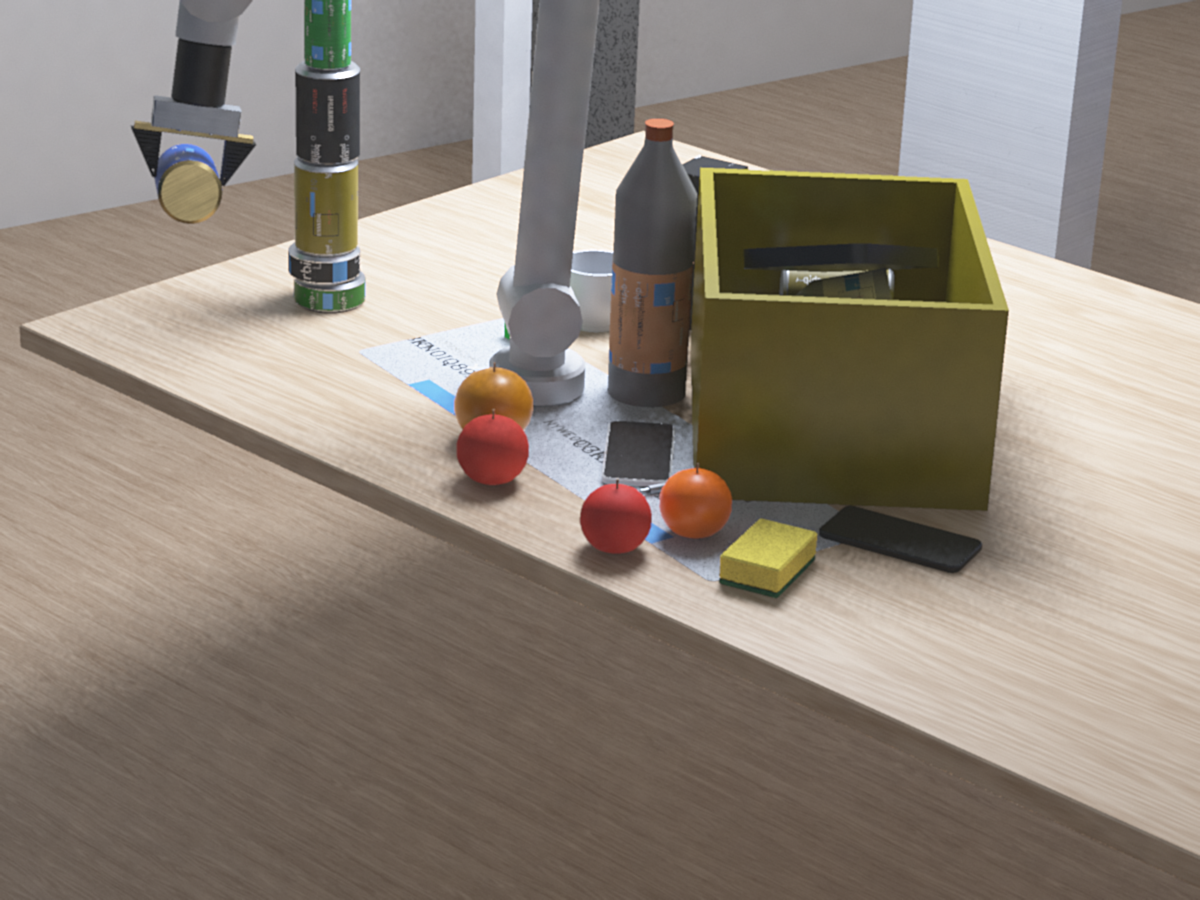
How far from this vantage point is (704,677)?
144.52 inches

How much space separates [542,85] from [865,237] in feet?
1.449

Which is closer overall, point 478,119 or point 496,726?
point 496,726

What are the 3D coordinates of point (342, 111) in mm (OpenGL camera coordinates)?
(-294, 386, -3107)

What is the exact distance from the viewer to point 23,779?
3.373 meters

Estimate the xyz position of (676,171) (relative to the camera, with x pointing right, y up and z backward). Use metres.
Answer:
(0.081, 0.297, -2.900)

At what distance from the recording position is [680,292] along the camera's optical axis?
2.943m

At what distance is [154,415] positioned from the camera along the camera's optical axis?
4.387 m

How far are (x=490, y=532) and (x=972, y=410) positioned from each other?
0.499 meters

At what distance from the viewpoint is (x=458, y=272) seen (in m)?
3.342

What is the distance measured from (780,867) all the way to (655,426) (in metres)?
0.642

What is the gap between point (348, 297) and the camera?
320.0cm

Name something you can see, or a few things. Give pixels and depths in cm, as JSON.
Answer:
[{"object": "phone", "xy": [638, 453], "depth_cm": 285.5}]

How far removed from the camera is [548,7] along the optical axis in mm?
2822

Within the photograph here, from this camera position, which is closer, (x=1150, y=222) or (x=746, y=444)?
(x=746, y=444)

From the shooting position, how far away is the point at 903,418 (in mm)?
2738

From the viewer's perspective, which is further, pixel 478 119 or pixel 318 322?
pixel 478 119

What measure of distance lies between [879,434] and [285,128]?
2.919 metres
